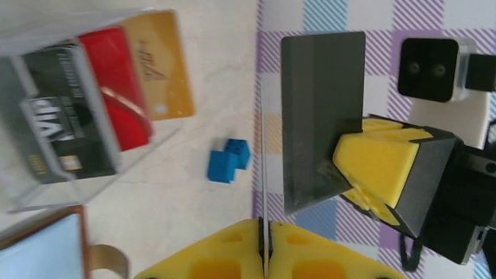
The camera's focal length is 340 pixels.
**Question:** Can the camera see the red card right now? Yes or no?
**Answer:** Yes.

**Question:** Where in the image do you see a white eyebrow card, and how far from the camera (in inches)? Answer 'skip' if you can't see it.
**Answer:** skip

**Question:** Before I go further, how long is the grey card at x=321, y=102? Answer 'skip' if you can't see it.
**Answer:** Roughly 3.3 inches.

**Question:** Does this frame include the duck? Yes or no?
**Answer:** No.

